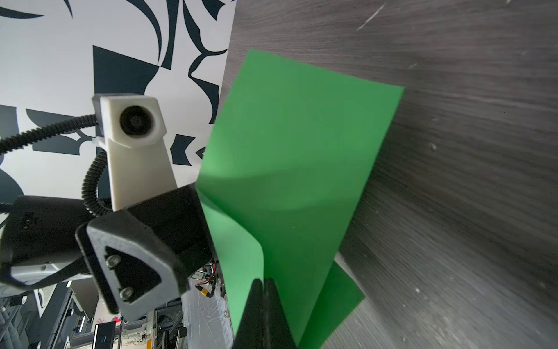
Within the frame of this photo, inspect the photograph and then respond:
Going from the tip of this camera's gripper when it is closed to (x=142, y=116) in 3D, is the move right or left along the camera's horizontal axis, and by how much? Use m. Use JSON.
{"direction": "left", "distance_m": 0.089}

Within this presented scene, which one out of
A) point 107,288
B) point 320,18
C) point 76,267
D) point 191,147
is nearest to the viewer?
point 107,288

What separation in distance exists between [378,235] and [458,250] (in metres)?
0.044

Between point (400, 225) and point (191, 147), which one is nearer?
point (400, 225)

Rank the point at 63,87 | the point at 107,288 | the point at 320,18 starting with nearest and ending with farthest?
1. the point at 107,288
2. the point at 320,18
3. the point at 63,87

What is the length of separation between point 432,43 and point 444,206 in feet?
0.306

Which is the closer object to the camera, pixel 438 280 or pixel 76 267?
pixel 438 280

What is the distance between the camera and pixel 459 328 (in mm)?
103

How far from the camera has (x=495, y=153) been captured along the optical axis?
0.095 metres

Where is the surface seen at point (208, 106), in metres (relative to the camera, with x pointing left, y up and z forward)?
(0.184, 0.203, 0.611)

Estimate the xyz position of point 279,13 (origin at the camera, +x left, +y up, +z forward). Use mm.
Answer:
(-18, 224, 286)

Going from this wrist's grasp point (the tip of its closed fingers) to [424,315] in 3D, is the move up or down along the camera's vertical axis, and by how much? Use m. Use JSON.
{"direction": "down", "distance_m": 0.027}

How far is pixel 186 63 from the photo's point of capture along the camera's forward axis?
541mm

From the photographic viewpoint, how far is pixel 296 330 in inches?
4.49

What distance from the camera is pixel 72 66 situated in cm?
45.1

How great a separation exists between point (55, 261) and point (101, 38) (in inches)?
19.98

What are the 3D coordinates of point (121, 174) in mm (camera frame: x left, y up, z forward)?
(105, 1, 140)

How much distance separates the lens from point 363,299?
0.487 feet

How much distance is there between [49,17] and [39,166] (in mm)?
332

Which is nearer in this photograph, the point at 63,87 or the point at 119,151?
the point at 119,151

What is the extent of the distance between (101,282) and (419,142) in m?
0.217

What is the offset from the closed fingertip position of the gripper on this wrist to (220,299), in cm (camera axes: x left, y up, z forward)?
(9.9, -19.2, 31.9)

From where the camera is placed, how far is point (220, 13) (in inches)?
20.31

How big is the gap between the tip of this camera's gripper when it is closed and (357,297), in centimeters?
9.4

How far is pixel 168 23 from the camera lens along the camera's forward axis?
0.489 meters

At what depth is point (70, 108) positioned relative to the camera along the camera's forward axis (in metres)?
0.484

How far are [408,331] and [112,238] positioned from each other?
18.6 cm
